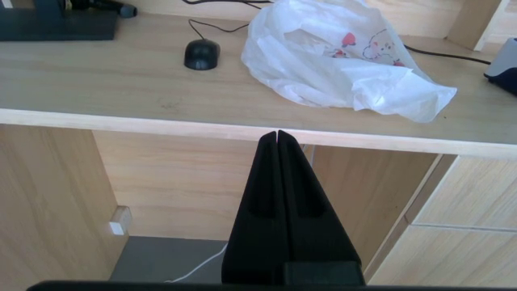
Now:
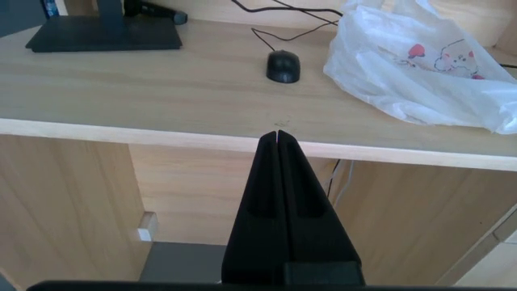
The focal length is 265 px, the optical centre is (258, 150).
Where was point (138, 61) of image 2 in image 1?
[65, 51]
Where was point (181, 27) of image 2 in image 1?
[127, 20]
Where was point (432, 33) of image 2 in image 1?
[362, 22]
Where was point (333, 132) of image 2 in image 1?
[216, 113]
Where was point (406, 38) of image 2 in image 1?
[340, 27]
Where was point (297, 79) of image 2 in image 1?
[214, 66]
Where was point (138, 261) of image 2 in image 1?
[110, 254]
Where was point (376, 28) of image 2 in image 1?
[311, 18]
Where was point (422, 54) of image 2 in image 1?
[353, 43]
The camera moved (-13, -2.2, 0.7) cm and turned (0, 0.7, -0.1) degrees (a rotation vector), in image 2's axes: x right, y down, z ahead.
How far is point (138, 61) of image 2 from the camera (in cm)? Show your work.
Same point in image 1: (65, 51)
Lens distortion: small
Without the rotation = (65, 51) rotated by (0, -0.7, 0.1) degrees = (60, 50)
Disparity in x = 60 - 138 = -78 px
Pixels from centre = 60 - 258 = -198 px
Depth = (focal length × move right - pixels from centre × move ahead) / disparity = (265 × (-13) - (-198) × 0.7) / (-78) = (-3445 - (-138.6)) / (-78) = -3306.4 / (-78) = 42.4 cm
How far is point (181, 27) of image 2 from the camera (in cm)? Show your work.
Same point in image 1: (127, 20)
Lens distortion: small
Without the rotation = (127, 20) rotated by (0, -0.7, 0.1) degrees = (123, 19)
Disparity in x = 123 - 181 = -58 px
Pixels from centre = 123 - 258 = -135 px
Depth = (focal length × move right - pixels from centre × move ahead) / disparity = (265 × (-13) - (-135) × 0.7) / (-58) = (-3445 - (-94.5)) / (-58) = -3350.5 / (-58) = 57.8 cm
